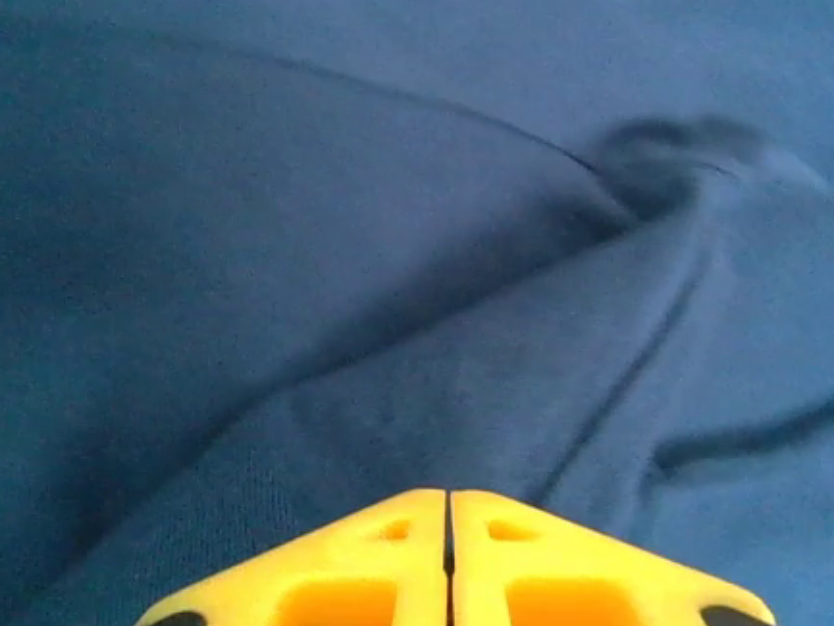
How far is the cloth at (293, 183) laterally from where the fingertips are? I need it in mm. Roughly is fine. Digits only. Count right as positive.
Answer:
-27
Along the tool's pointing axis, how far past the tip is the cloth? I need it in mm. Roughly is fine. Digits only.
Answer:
58
